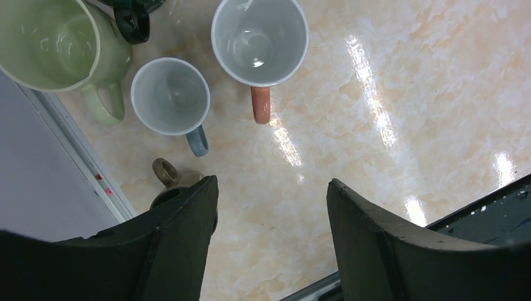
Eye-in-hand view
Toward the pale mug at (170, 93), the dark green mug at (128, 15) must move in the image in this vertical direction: down.
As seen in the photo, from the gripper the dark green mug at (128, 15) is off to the left.
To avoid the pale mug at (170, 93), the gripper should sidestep right.
